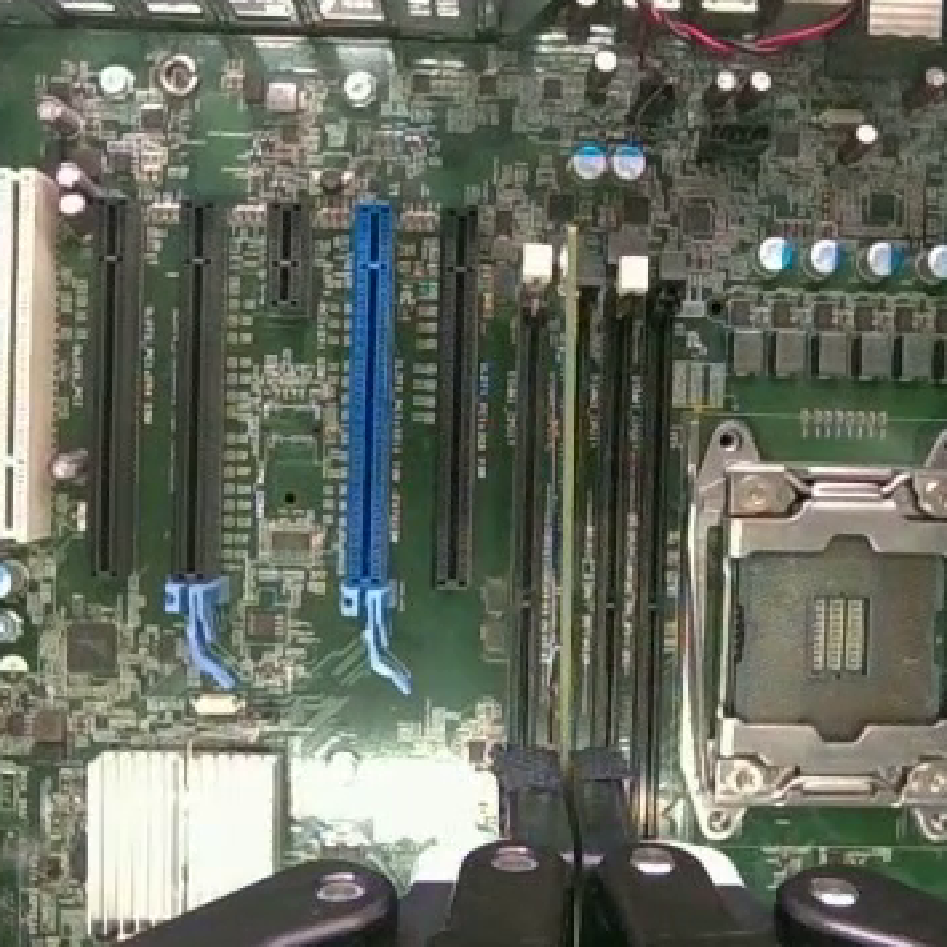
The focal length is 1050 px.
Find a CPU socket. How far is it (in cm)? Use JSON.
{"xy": [836, 641], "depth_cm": 26.1}
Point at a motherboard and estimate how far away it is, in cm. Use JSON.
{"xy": [398, 414], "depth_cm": 25.9}
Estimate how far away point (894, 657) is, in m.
0.262
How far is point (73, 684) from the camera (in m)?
0.258
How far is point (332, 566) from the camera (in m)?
0.259
